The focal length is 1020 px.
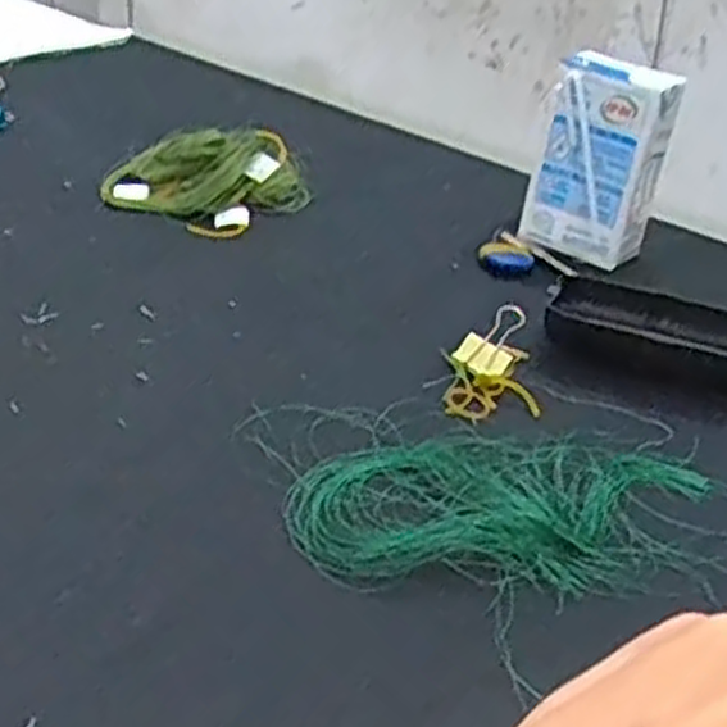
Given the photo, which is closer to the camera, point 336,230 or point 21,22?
point 336,230

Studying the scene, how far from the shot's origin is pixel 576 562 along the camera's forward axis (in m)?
0.367

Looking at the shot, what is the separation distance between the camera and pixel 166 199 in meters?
0.595

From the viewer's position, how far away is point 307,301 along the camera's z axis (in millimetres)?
526

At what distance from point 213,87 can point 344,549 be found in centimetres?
48.2

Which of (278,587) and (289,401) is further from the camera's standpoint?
(289,401)

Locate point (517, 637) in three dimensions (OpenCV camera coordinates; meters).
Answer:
(0.051, 0.090, 0.332)

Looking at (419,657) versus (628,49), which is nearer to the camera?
(419,657)

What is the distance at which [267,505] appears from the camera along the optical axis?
380 mm

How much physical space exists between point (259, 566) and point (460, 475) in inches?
3.53

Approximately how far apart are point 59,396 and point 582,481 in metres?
0.217

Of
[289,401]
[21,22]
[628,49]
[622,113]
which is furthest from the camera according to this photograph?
[628,49]

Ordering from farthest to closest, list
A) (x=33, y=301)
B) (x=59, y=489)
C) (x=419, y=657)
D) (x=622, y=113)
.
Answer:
1. (x=622, y=113)
2. (x=33, y=301)
3. (x=59, y=489)
4. (x=419, y=657)

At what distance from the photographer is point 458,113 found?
4.899ft

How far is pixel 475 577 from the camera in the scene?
0.353 m

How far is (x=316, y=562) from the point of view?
0.359 m

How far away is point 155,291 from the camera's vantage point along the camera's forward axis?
19.99 inches

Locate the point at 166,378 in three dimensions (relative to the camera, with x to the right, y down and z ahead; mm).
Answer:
(-86, 7, 443)

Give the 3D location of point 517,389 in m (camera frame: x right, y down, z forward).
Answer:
(0.069, 0.012, 0.459)

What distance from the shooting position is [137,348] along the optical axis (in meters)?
0.464

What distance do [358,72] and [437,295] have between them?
1.155 meters

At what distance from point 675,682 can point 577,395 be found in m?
0.343

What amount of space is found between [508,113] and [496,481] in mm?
1102
